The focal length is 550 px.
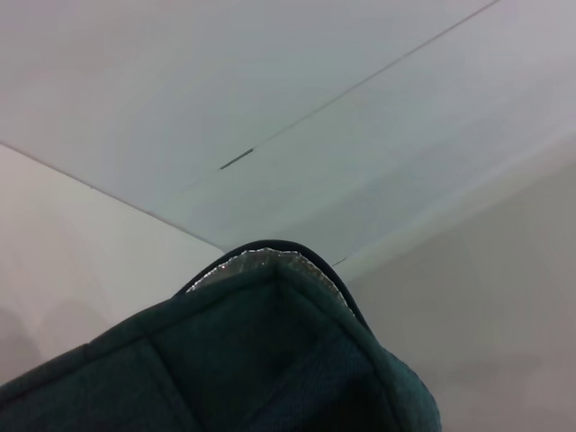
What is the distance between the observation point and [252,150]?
0.61 metres

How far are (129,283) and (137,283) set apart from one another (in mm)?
16

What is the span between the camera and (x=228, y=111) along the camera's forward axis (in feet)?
1.71

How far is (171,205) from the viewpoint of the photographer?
2.098 ft

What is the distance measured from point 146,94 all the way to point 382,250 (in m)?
1.01

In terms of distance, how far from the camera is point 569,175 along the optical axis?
1.47 metres

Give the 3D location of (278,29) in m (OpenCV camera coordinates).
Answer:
(-0.003, -0.155, 0.451)

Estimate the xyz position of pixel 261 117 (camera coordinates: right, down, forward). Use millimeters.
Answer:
(-21, -103, 558)

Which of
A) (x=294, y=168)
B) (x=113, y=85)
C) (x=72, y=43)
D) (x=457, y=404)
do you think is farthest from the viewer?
(x=457, y=404)

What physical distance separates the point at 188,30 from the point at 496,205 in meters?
1.27

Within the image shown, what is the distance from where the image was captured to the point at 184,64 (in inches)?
17.18

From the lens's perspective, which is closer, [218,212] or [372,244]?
[218,212]

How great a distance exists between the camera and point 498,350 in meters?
1.48

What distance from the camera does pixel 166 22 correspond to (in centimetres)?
39.0

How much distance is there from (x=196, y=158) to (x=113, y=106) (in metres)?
0.14

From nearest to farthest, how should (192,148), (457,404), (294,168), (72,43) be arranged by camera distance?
(72,43) → (192,148) → (294,168) → (457,404)

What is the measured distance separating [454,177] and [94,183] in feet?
2.45

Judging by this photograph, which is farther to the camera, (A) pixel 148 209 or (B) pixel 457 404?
(B) pixel 457 404

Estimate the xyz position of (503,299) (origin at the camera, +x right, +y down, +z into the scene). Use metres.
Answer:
(0.592, 0.217, 1.481)

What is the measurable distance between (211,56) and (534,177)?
46.91 inches

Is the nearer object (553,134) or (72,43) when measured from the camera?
(72,43)

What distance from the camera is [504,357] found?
57.97 inches

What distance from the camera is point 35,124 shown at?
1.382 ft
